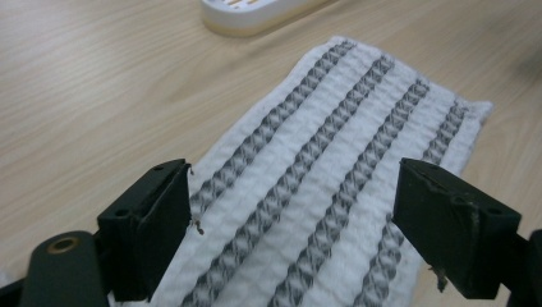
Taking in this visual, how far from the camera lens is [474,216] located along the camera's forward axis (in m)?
0.06

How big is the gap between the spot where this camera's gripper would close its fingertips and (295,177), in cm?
6.5

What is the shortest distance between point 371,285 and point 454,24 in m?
0.27

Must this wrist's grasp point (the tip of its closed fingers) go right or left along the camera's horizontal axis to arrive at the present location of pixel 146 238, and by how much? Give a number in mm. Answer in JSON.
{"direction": "left", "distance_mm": 41}

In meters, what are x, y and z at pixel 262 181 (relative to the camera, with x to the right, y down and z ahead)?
(-0.004, 0.018, 0.173)

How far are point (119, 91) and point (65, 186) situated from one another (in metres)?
0.08

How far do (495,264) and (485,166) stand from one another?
163mm

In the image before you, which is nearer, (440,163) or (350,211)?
(350,211)

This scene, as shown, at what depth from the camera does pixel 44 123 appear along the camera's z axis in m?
0.18

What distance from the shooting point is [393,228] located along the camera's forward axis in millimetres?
161

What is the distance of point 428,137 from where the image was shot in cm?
19.5

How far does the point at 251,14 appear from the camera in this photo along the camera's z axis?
233 mm

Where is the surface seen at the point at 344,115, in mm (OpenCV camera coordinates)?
(55, -27, 202)

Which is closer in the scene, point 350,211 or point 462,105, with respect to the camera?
point 350,211

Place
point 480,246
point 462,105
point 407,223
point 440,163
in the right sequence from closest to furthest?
point 480,246
point 407,223
point 440,163
point 462,105

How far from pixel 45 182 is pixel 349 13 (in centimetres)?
28.6

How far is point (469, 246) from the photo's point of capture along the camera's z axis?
2.53 inches

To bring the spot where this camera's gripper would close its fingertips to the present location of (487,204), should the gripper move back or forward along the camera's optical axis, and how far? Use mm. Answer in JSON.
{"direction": "back", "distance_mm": 48}

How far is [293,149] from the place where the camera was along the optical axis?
18.7 cm

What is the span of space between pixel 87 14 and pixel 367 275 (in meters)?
0.30

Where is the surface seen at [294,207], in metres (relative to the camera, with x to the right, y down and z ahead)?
(0.015, 0.033, 0.166)

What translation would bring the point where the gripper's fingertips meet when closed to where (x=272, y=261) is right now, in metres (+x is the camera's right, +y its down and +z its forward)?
(-0.009, 0.052, 0.037)

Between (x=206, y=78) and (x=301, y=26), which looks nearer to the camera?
(x=206, y=78)

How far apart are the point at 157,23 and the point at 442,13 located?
0.28 meters

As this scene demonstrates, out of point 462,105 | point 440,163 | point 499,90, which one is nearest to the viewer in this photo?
point 440,163

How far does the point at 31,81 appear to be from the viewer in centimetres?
20.3

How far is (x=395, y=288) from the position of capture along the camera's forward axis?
146 millimetres
